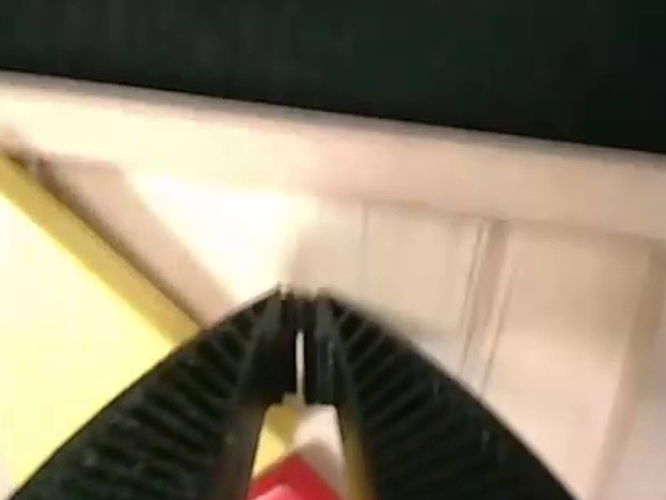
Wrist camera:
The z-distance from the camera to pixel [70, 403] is 0.131 m.
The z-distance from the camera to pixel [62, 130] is 0.113 m.
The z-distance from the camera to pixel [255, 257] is 0.123 m.
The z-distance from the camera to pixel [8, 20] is 0.115 m.
